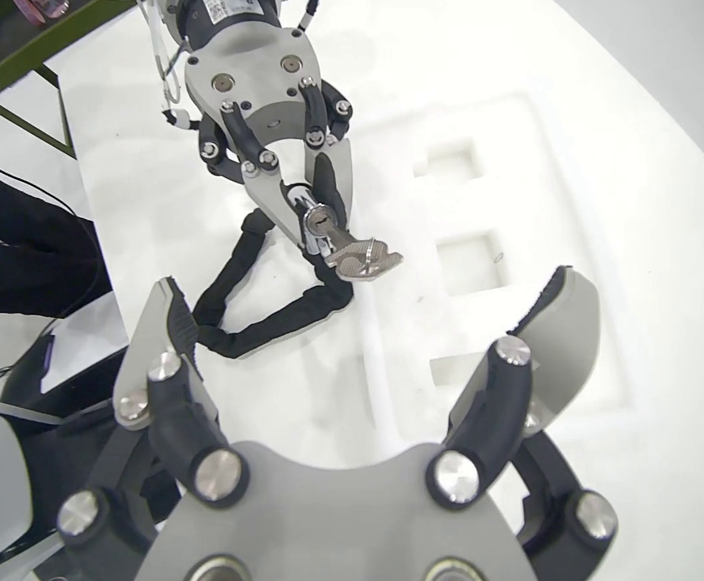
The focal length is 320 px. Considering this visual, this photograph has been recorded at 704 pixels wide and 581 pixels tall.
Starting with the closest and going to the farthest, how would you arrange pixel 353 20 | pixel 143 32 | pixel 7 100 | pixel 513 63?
1. pixel 513 63
2. pixel 353 20
3. pixel 143 32
4. pixel 7 100

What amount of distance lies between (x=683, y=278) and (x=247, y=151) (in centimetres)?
37.0

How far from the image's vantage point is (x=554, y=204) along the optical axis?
0.835ft

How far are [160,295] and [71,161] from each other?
142.3 centimetres

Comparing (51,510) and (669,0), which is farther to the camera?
(51,510)

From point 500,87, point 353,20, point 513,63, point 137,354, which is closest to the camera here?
point 137,354

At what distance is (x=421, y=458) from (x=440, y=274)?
21.5cm

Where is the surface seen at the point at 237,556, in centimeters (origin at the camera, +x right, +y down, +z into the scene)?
(-1.9, 4.3, 5.3)

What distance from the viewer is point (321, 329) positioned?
1.017ft

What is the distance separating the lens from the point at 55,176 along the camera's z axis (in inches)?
41.43

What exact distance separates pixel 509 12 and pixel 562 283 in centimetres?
39.0

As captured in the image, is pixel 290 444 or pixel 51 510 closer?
pixel 290 444

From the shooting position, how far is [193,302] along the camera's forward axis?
13.13 inches

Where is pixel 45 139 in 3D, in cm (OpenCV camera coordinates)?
(-88.1, -42.6, 80.7)

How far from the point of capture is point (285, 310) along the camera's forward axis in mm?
304

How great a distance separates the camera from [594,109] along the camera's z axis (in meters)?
0.284

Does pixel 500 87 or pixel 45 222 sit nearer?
pixel 500 87

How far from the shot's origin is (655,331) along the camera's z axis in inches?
10.21

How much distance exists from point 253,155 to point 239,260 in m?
0.174

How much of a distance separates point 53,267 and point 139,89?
43.4cm

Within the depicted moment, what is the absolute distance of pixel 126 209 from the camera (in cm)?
35.8

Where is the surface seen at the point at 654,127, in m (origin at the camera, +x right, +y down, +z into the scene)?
(0.300, -0.158, 0.275)

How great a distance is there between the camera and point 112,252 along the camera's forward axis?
356 millimetres
